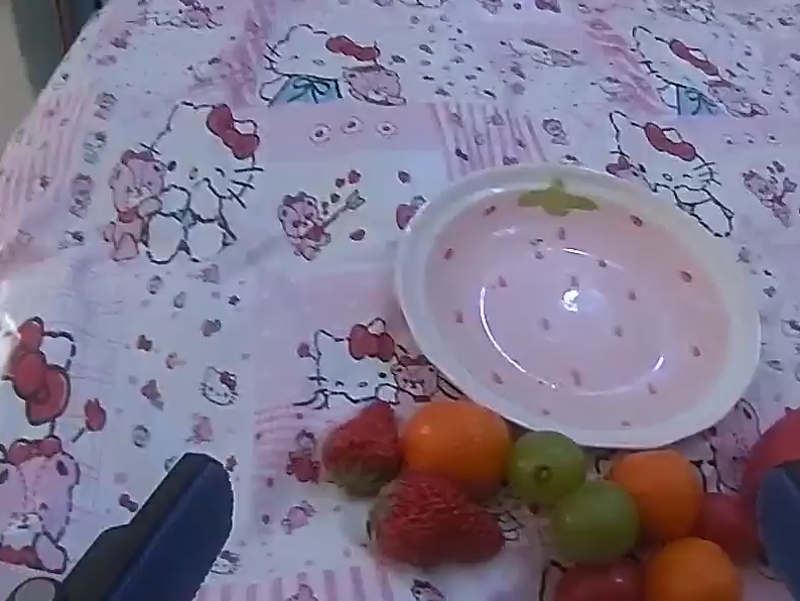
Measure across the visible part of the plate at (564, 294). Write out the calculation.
Real span ≈ 20.0 cm
Edges: (398, 249), (758, 359)
Span in the image = √((758 − 398)² + (359 − 249)²) = 376 px
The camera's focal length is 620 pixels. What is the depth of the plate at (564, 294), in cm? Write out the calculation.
Depth = focal length × real span / span in the image = 620 × 20.0 / 376 = 33.0 cm
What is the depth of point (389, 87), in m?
0.44
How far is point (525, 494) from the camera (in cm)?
23.1
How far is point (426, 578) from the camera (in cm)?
20.8
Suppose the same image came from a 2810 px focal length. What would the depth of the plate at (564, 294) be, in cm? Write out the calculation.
Depth = focal length × real span / span in the image = 2810 × 20.0 / 376 = 149.5 cm
